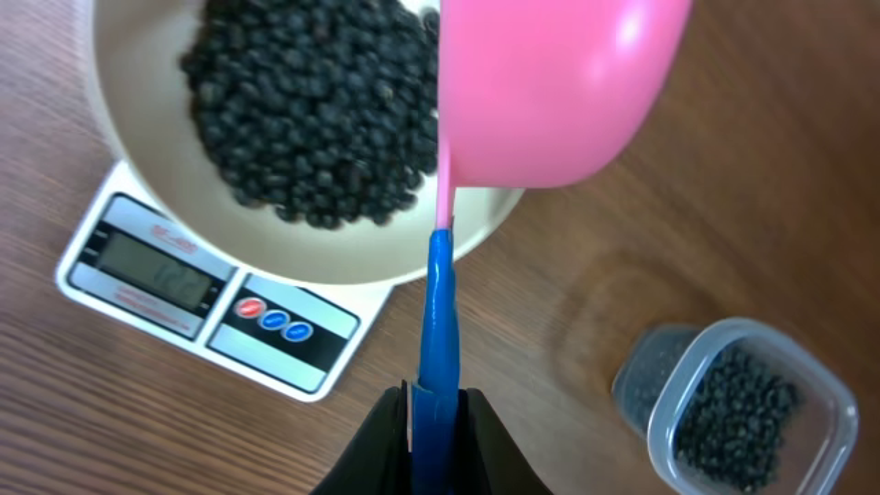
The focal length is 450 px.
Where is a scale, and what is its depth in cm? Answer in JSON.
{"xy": [279, 330], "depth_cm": 24.9}
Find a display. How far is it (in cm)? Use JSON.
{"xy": [129, 259], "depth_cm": 22.5}
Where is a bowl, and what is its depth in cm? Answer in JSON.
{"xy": [139, 33], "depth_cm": 16.0}
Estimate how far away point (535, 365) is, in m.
0.32
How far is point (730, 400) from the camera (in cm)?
30.6
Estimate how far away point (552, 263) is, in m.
0.31
